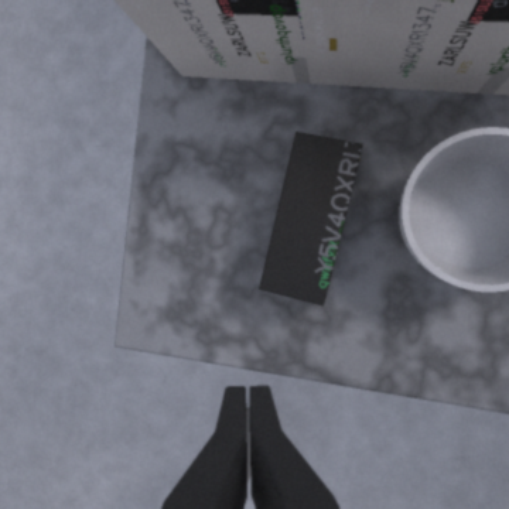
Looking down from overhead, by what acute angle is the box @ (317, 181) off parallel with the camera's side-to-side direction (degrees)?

77°

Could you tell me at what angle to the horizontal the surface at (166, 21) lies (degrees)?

90°

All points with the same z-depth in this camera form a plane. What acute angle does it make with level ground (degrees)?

11°

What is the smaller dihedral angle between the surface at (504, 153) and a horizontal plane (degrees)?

84°

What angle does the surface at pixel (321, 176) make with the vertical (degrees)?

90°

